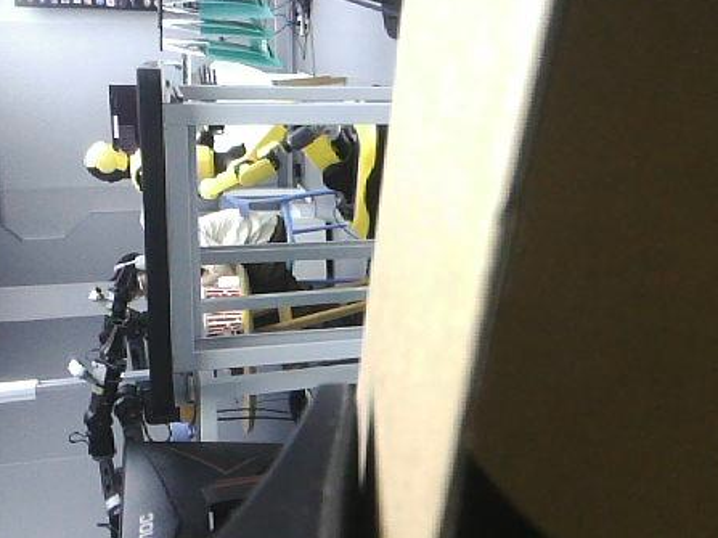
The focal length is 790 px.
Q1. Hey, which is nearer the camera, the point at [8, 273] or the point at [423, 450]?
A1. point at [423, 450]

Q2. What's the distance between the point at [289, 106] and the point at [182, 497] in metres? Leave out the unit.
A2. 0.80

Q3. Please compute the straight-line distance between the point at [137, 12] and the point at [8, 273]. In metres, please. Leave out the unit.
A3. 1.84

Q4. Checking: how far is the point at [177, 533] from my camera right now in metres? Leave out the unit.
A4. 1.48

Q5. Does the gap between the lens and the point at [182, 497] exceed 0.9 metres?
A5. Yes

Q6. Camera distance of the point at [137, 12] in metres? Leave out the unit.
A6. 4.68

